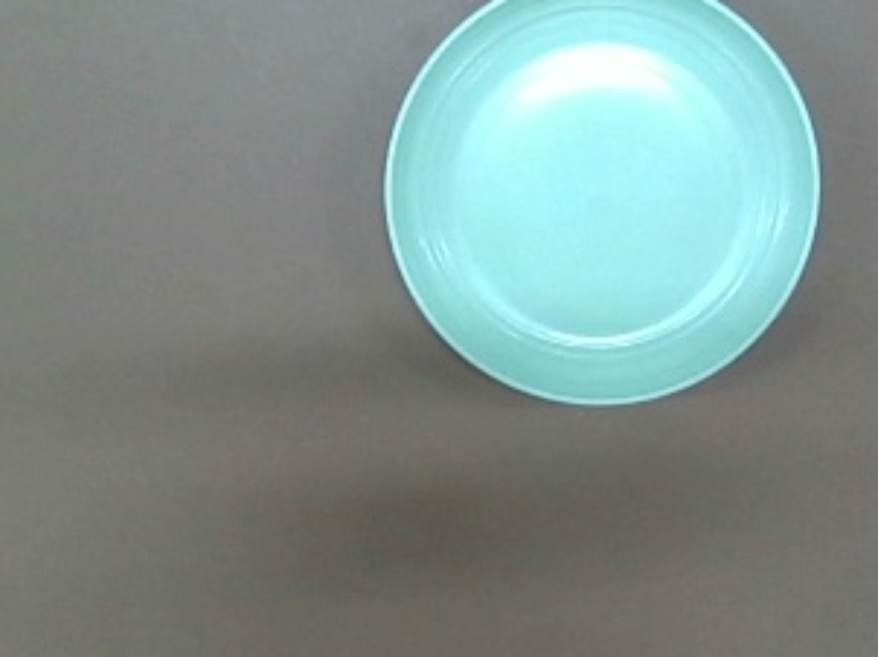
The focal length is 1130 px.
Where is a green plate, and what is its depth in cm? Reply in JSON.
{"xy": [603, 164], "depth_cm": 53.0}
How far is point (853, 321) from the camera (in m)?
0.553
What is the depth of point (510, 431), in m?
0.559
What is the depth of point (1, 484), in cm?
55.6
